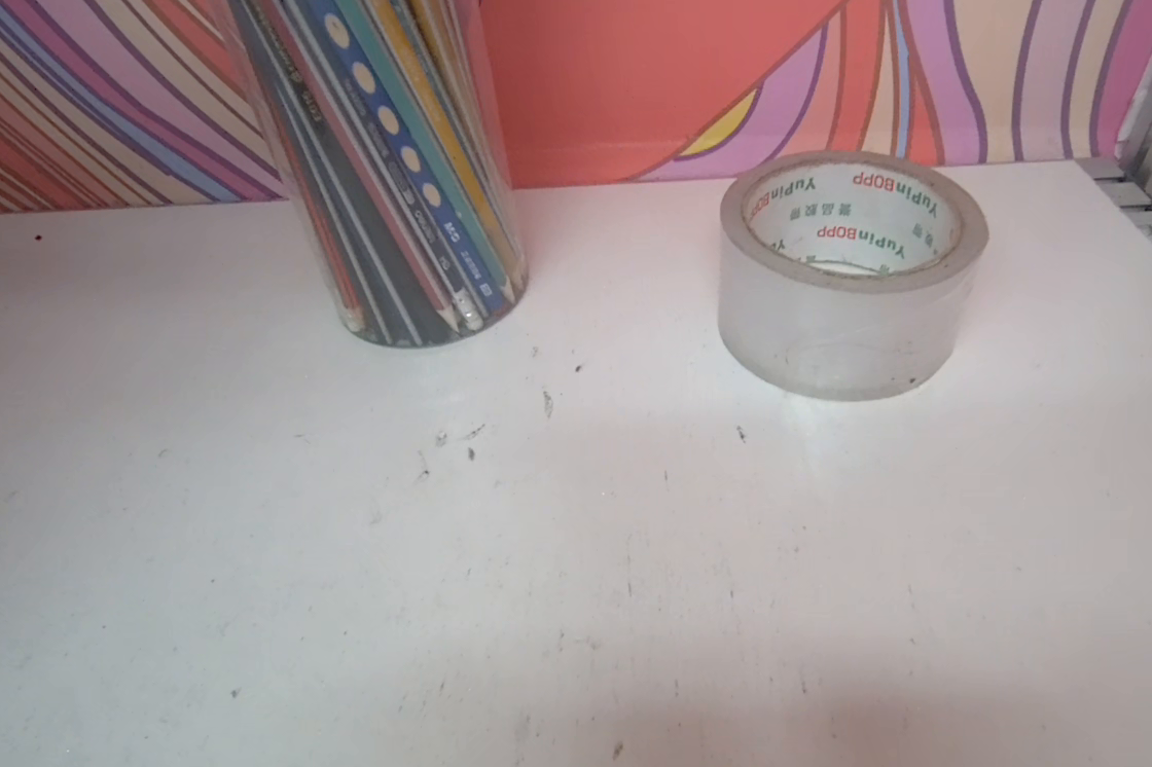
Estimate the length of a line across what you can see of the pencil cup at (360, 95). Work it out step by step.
True size ≈ 7.9 cm
Opposite edges: (263, 118), (487, 66)
Size in pixels = sqrt((487 - 263)^2 + (118 - 66)^2) = 230 px
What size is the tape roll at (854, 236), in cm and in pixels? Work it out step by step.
True size ≈ 8.7 cm
Opposite edges: (721, 273), (971, 278)
Size in pixels = sqrt((971 - 721)^2 + (278 - 273)^2) = 250 px
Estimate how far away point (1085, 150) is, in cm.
41.1
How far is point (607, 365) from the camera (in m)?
0.279
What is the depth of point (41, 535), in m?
0.231
